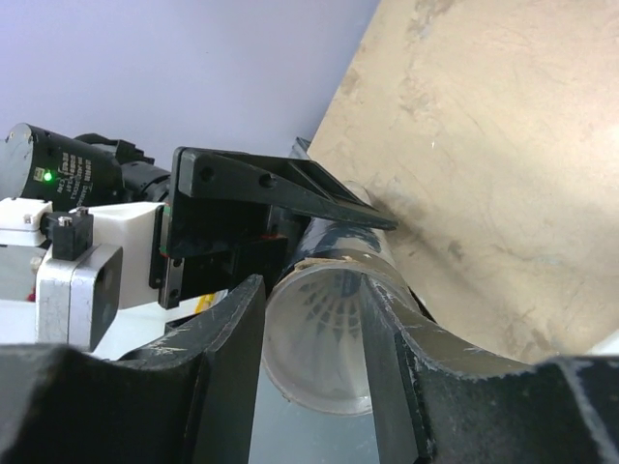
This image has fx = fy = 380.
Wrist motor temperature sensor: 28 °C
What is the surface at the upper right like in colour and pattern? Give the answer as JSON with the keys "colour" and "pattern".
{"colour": "tan", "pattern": "mottled with darker patches"}
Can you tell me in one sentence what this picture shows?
A close-up view past two dark gripper fingers shows a hollow, whitish cylindrical object with its open end facing the camera, next to another black robotic gripper and a mottled tan surface.
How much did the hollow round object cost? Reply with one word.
Unknown
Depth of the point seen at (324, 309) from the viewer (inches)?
7.2 inches.
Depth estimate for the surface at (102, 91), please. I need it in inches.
23.3 inches.
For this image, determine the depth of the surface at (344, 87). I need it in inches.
25.6 inches.
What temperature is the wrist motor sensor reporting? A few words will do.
28 °C
